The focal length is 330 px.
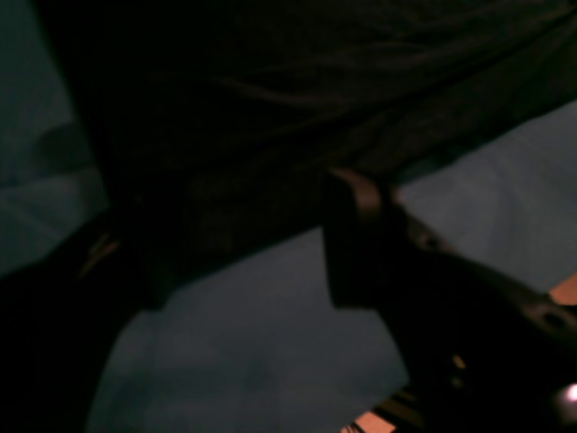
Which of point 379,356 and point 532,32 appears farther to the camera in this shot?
point 532,32

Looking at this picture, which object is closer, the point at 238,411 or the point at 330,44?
the point at 238,411

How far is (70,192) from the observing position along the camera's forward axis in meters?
0.160

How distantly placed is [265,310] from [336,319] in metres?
0.042

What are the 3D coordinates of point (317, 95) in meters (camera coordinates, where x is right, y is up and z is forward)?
(0.018, 0.080, 0.219)

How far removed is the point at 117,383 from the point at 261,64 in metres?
0.200

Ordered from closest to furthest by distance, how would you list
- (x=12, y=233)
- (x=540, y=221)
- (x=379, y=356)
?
(x=12, y=233) → (x=379, y=356) → (x=540, y=221)

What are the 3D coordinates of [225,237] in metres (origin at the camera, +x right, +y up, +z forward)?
(-0.036, -0.012, 0.180)

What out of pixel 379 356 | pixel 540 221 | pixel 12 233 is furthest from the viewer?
pixel 540 221

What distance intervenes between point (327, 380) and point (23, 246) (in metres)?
0.172

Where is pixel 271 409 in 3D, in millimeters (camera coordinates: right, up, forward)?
(-9, -101, 170)

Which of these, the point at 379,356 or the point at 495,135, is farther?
the point at 495,135

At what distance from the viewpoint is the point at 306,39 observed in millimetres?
228

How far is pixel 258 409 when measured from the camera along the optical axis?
168 mm

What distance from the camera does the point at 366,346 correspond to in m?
0.193

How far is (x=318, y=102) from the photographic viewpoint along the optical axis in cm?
21.8

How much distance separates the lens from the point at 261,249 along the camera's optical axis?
186 millimetres

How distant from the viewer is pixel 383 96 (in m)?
0.237

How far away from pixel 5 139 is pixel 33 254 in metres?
0.062

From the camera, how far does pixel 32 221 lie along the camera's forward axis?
0.152 m

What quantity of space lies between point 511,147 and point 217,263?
0.243m

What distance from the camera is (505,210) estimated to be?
0.250 metres

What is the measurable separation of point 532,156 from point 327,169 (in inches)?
7.06
